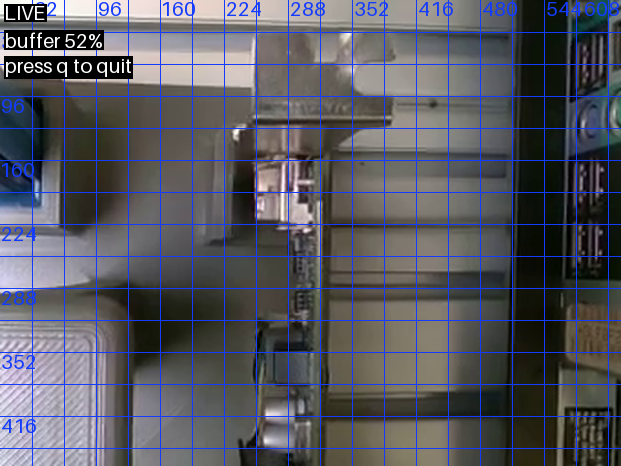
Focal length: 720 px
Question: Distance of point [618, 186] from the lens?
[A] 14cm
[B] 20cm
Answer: [B] 20cm

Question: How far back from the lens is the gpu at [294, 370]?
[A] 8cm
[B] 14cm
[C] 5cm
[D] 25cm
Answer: [B] 14cm

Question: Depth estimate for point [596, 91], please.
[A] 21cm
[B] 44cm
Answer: [A] 21cm

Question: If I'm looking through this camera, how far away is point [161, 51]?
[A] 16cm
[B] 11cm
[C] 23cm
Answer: [C] 23cm

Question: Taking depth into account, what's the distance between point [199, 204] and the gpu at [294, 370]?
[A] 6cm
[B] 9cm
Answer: [B] 9cm

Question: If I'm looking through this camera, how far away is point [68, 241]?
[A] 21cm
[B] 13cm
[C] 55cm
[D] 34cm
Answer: [A] 21cm

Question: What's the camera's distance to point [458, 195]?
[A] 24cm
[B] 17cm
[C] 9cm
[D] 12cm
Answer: [A] 24cm

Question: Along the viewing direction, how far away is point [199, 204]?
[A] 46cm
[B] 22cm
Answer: [B] 22cm

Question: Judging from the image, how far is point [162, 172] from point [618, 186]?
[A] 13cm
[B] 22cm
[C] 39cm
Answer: [A] 13cm

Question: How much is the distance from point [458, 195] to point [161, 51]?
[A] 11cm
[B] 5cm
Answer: [A] 11cm

